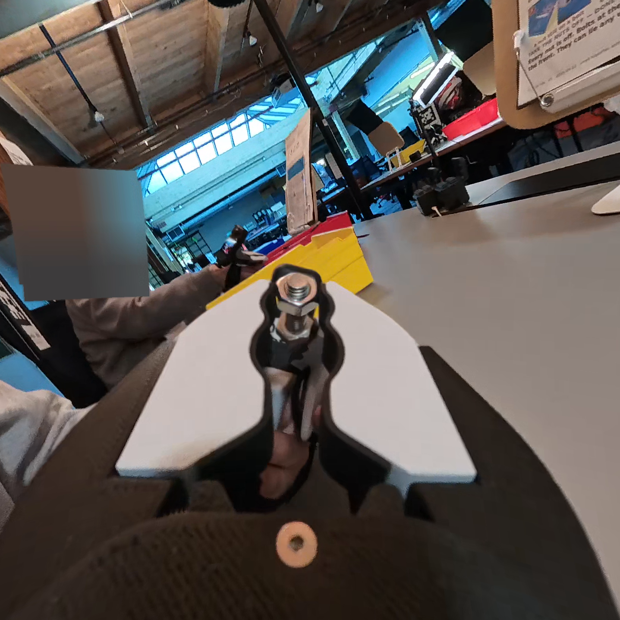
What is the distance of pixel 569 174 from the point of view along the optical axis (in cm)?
57.0

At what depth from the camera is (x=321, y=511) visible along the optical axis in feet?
0.791

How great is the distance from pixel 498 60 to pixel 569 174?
0.878ft

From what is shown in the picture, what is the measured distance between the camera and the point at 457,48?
6.019 ft

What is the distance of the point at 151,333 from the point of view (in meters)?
0.954

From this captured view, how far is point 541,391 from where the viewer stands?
23.6 cm

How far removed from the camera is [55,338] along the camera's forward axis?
0.898m

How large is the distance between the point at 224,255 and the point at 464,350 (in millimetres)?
670

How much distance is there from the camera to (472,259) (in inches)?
18.84

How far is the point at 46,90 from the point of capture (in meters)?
3.849

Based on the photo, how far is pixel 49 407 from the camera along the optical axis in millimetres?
359

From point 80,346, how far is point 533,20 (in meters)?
1.126

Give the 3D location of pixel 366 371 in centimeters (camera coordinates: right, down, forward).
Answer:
(1.4, 1.5, 8.8)

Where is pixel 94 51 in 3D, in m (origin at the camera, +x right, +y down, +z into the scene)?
(-2.398, -2.851, 3.726)

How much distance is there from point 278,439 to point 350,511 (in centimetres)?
6.7

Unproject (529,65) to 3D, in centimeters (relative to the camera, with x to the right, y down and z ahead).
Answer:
(23.2, -25.9, 37.4)

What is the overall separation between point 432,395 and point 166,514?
0.060m

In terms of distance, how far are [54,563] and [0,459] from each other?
368 millimetres
